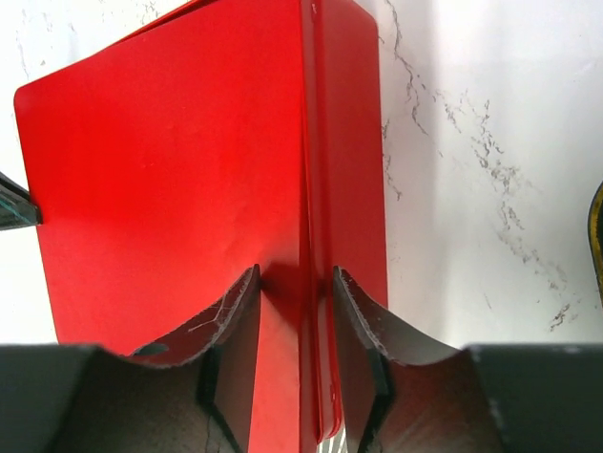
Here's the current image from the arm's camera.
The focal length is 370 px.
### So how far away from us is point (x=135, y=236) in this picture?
0.203 meters

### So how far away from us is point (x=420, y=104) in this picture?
0.177 meters

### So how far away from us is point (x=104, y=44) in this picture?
0.332 meters

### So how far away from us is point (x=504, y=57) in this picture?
0.155 meters

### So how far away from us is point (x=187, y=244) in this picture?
0.179 meters

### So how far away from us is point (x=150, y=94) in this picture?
0.183 meters

